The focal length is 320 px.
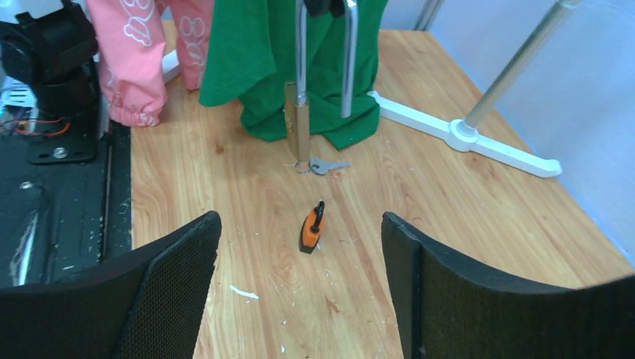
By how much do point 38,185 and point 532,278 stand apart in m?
0.65

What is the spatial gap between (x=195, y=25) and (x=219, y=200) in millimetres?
252

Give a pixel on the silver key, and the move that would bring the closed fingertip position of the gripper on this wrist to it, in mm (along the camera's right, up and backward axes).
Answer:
[323, 166], offset (20, 37, -340)

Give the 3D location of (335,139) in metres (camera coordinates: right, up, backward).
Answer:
(0.033, 0.062, -0.521)

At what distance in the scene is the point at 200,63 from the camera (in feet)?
1.61

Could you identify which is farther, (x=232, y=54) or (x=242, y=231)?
(x=242, y=231)

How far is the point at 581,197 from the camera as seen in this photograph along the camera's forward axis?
0.57 meters

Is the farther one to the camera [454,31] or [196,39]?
[454,31]

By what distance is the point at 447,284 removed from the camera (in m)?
0.08

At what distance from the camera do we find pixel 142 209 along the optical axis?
0.39 meters

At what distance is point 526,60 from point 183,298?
1.721ft

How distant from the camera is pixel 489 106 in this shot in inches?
20.49

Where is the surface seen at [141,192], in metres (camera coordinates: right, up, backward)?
(-0.216, -0.019, -0.401)

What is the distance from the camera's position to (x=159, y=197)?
40.2cm

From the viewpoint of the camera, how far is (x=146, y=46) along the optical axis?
0.39 metres

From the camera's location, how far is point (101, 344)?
2.58 inches

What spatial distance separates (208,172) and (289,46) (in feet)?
0.68

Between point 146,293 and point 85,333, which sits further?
point 146,293

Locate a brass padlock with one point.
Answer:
(297, 127)
